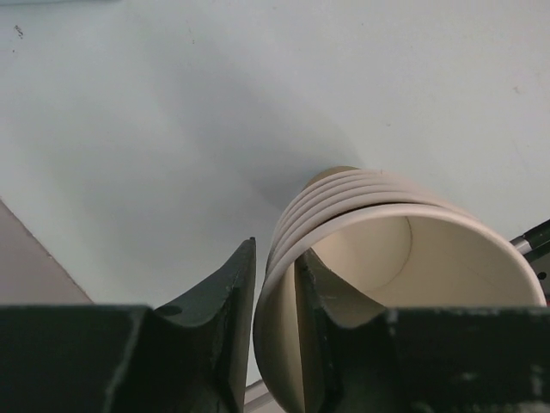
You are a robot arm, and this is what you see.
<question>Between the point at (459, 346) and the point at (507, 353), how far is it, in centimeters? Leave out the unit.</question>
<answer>0.4</answer>
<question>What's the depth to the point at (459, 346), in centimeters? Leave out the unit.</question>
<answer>3.2</answer>
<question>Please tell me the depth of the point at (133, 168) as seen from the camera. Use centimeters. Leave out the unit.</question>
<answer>25.1</answer>
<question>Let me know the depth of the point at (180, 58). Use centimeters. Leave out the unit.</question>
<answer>22.8</answer>
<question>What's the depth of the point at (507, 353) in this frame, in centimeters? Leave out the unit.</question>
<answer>3.2</answer>
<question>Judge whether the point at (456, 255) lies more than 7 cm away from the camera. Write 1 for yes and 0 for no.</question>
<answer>1</answer>
